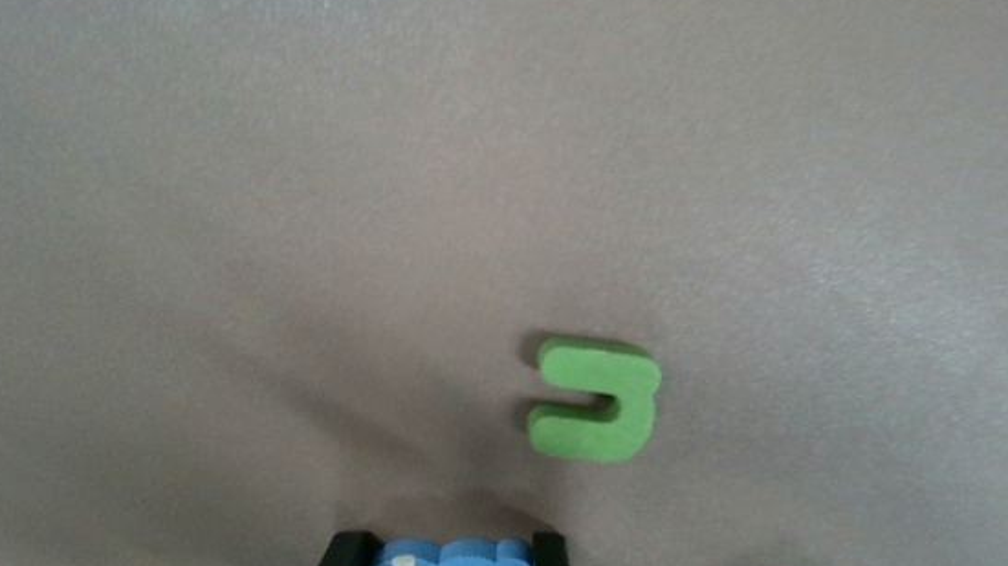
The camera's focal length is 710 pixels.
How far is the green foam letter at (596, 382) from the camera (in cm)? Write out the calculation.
Physical size ≈ 2.5 cm
Edge pixels: (584, 460), (603, 341)
Apparent size = √((603 − 584)² + (460 − 341)²) = 121 px
Depth = focal length × physical size ÷ apparent size = 710 × 2.5 ÷ 121 = 14.7 cm
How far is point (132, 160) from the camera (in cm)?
13.7
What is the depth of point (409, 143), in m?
0.136
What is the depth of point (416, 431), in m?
0.150
